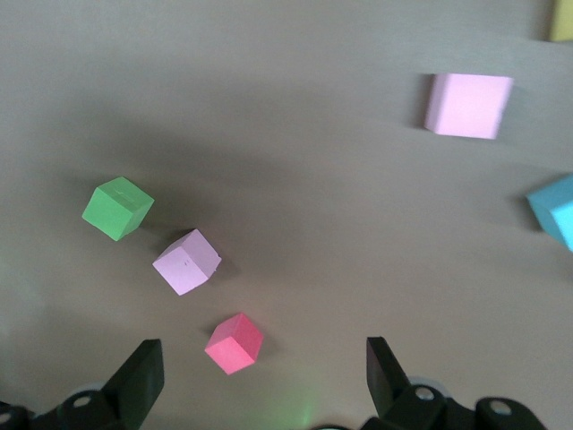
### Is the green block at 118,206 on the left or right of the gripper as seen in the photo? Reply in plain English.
The green block at 118,206 is positioned to the gripper's left.

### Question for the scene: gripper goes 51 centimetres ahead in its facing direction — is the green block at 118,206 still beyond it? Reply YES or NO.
NO

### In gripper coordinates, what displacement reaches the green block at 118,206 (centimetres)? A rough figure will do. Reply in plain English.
Using the gripper's own axes, the move from the fingertips to the green block at 118,206 is 21 centimetres left, 4 centimetres up and 31 centimetres forward.

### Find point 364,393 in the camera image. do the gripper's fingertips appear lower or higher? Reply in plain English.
The gripper's fingertips are higher in the camera image.

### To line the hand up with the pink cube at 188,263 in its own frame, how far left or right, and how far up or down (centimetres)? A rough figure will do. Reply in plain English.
The sideways and vertical offset from the gripper's axis to the pink cube at 188,263 is 13 centimetres left and 4 centimetres down.

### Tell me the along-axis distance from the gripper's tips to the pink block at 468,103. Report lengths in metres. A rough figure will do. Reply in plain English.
Along the gripper's pointing direction, the pink block at 468,103 lies ahead of the fingertips by 0.21 metres.

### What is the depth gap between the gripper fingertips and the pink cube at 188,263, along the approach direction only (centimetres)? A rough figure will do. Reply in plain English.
Moving straight along its axis, the tool tip reaches the level of the pink cube at 188,263 after 32 centimetres.

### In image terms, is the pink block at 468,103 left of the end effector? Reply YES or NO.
NO

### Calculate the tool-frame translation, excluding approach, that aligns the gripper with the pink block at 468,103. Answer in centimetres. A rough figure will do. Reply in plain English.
In gripper coordinates, pointing the fingers straight at the pink block at 468,103 calls for a shift of 20 centimetres right and 15 centimetres up.

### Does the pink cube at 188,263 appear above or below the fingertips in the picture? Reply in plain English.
The pink cube at 188,263 appears above the fingertips in the picture.

